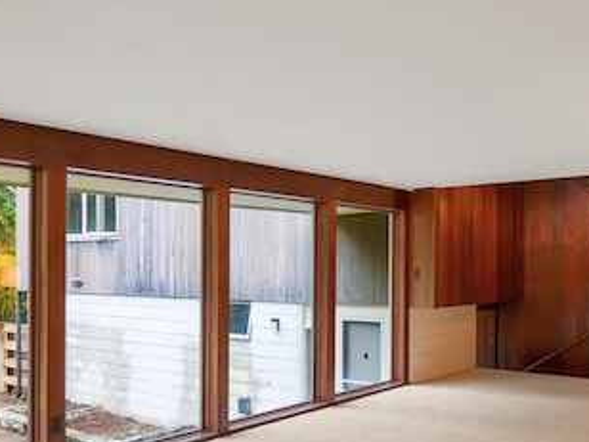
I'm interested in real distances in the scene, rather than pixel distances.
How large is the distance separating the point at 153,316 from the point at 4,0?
3646mm

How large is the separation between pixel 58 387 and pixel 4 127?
1669 millimetres

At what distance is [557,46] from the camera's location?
271cm

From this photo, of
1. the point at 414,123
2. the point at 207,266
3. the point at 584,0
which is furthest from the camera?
the point at 207,266

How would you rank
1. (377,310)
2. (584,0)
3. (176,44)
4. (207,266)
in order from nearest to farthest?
(584,0) → (176,44) → (207,266) → (377,310)

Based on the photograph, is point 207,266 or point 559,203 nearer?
point 207,266

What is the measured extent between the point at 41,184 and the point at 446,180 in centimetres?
406

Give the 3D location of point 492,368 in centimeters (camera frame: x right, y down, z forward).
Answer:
(277, 206, 909)

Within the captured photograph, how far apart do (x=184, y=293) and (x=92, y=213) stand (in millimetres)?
1018

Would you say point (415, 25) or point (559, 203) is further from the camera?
point (559, 203)

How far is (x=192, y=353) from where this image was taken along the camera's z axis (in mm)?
5613

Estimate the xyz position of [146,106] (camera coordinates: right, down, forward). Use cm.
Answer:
(-82, -65, 397)

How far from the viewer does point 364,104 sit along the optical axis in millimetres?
3807

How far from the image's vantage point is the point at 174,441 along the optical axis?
17.2 ft

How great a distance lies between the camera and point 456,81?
3.28 metres

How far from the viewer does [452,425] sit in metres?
5.66

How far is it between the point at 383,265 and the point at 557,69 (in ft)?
16.8

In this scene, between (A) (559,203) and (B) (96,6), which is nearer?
(B) (96,6)

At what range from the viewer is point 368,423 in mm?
5842

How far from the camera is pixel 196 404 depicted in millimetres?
5575

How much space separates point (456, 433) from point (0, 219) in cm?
374

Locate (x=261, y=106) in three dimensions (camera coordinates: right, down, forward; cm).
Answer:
(-18, -65, 390)

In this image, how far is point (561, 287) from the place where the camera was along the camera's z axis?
29.3 ft
